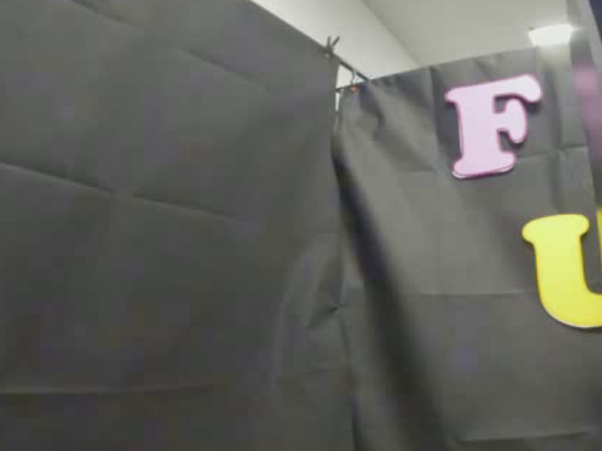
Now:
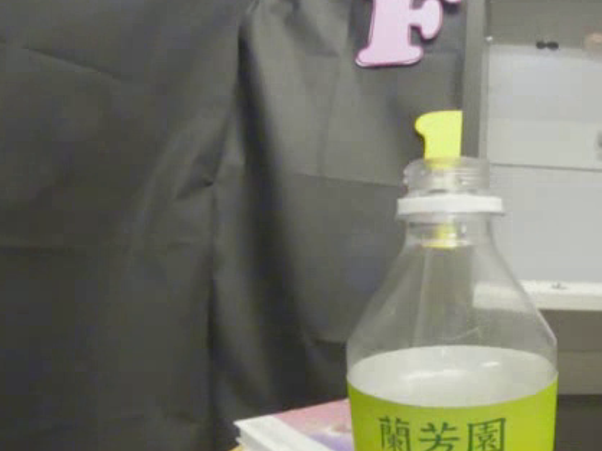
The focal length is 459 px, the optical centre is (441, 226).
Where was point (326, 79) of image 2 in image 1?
[427, 195]
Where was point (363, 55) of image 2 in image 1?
[459, 166]
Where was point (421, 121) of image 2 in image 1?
[527, 229]
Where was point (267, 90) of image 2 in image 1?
[372, 210]
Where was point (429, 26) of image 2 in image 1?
[517, 130]
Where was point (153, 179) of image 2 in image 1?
[282, 310]
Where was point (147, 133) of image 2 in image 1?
[269, 267]
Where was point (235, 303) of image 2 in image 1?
[373, 415]
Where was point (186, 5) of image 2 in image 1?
[277, 132]
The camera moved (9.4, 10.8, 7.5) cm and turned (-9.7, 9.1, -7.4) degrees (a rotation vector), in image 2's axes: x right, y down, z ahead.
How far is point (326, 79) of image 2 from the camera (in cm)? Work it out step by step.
Match in image 1: (427, 195)
Lens distortion: too large to triangulate
Depth ≈ 110.1 cm
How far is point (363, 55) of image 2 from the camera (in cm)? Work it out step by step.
Match in image 1: (459, 166)
Lens distortion: too large to triangulate
Depth ≈ 112.0 cm
